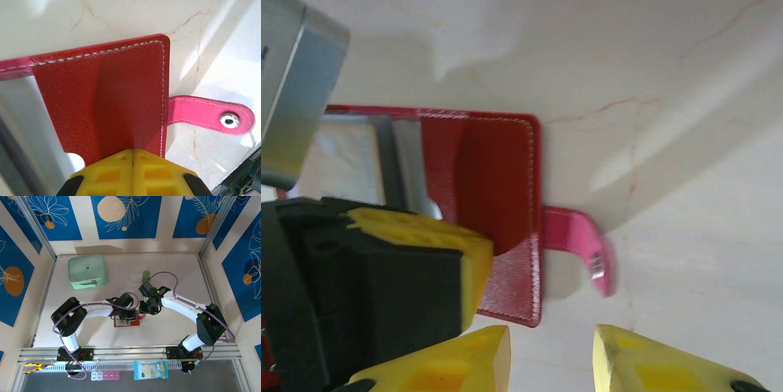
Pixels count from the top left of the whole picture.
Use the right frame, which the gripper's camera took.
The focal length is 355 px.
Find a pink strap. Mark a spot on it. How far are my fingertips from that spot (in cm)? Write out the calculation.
Where the fingertips would meet: at (552, 343), depth ~ 9.4 cm
Pink strap: at (578, 245), depth ~ 16.2 cm
Forward = object depth - fingertip depth = 16.2 - 9.4 = 6.8 cm
Right of the fingertips ~ 1.3 cm
Down from the fingertips ~ -2.0 cm
Straight-line distance = sqrt(forward**2 + right**2 + down**2) = sqrt(6.8**2 + 1.3**2 + (-2.0)**2) = 7.2 cm
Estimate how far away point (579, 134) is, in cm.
14.5
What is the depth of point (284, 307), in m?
0.077
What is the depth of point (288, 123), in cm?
8.9
